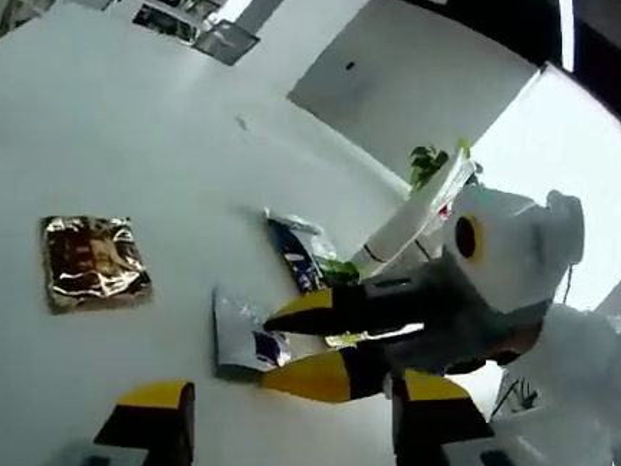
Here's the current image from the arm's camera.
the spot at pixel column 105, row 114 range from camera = 0.24 metres
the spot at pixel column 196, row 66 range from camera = 0.62 metres
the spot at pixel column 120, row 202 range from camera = 0.18 metres
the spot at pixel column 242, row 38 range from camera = 1.85 metres
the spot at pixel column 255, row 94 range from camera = 0.80 metres
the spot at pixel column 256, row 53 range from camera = 2.50 metres
